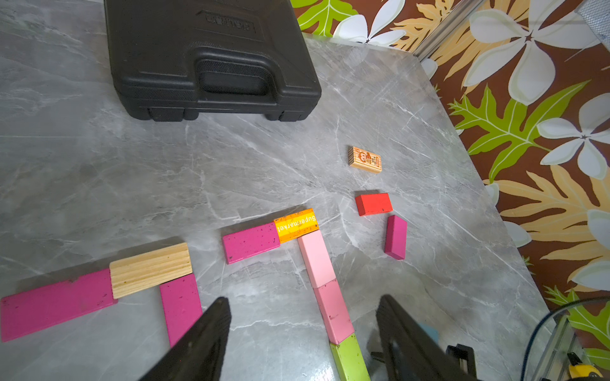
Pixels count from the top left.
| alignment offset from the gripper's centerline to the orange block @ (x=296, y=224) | Left 0.009m, down 0.072m. |
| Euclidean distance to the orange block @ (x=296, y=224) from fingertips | 0.174m. |
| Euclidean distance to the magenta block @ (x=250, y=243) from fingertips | 0.154m. |
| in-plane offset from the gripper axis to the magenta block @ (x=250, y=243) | Left 0.058m, down 0.070m. |
